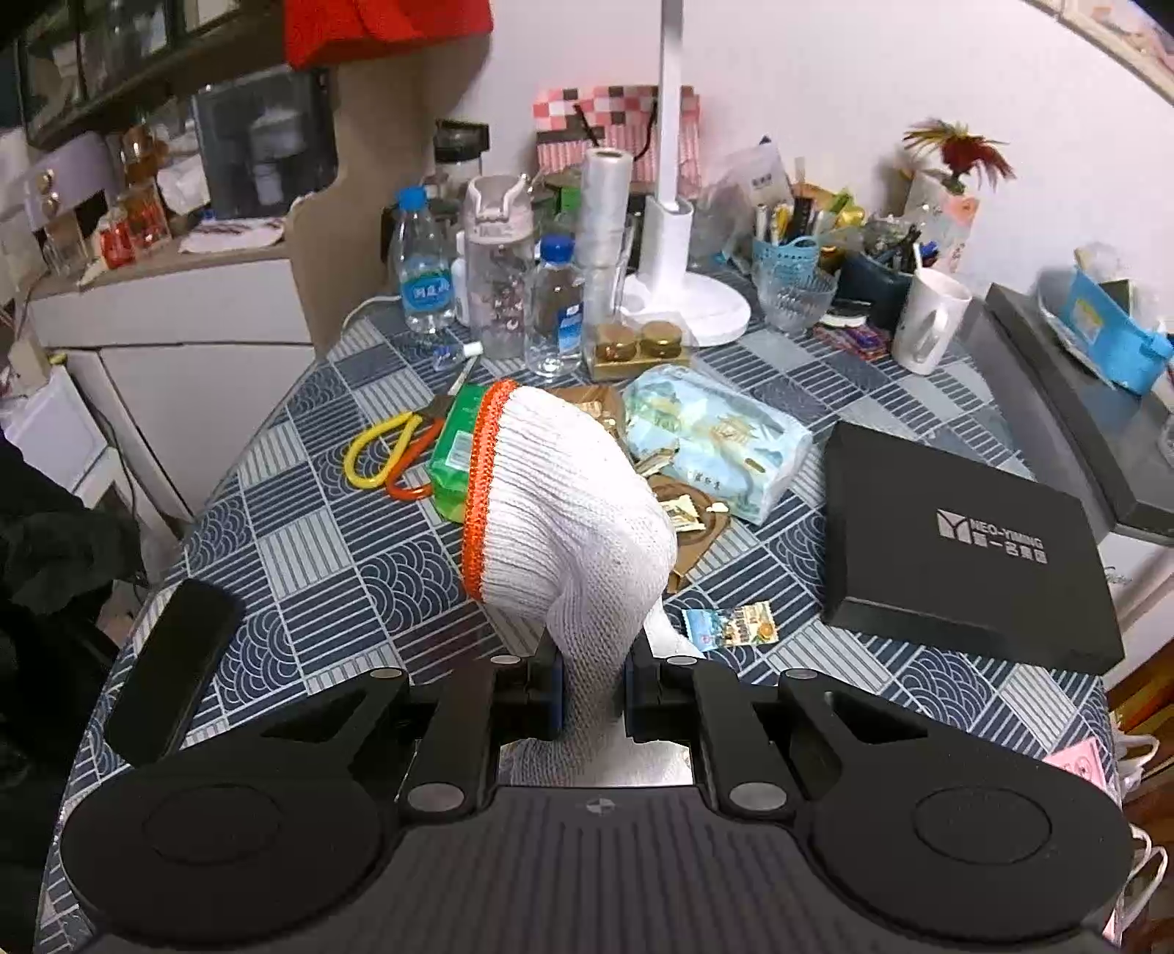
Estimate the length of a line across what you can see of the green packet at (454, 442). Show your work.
Actual size ≈ 10.5 cm
Edges: (442, 515), (465, 384)
Apparent size = √((465 − 442)² + (515 − 384)²) = 133 px
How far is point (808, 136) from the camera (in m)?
0.680
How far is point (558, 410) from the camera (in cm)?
14.6
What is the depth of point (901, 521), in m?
0.398
